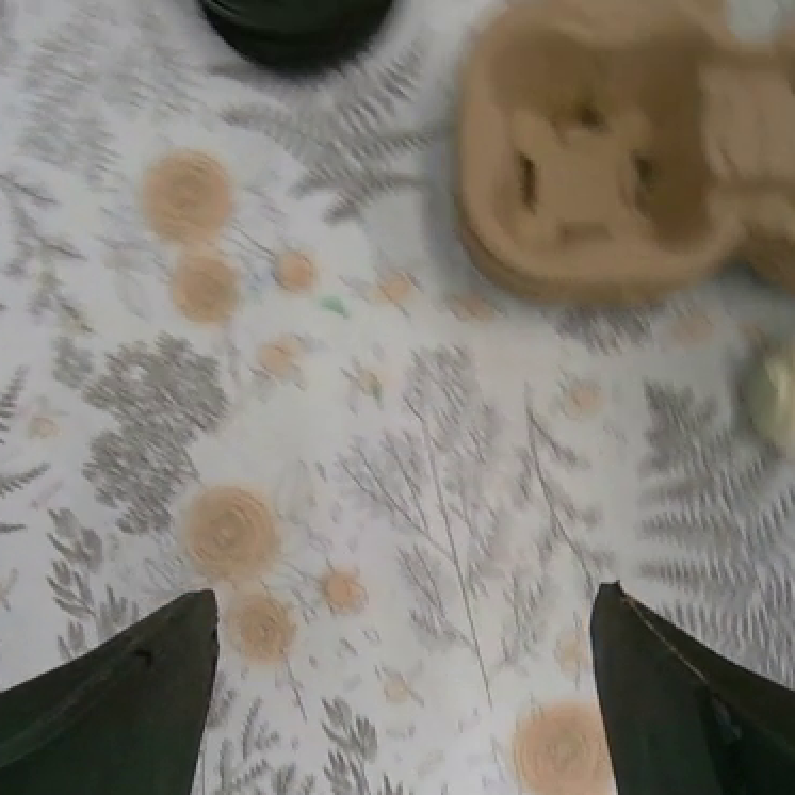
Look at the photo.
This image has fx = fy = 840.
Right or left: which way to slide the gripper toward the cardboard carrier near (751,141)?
Right, judging by the image.
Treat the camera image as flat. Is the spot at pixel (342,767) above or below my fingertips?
In the camera image, the spot at pixel (342,767) is below the fingertips.
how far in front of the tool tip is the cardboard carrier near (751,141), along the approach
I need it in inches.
The cardboard carrier near (751,141) is 8.1 in ahead.
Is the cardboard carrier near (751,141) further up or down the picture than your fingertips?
The cardboard carrier near (751,141) is further up in the picture.
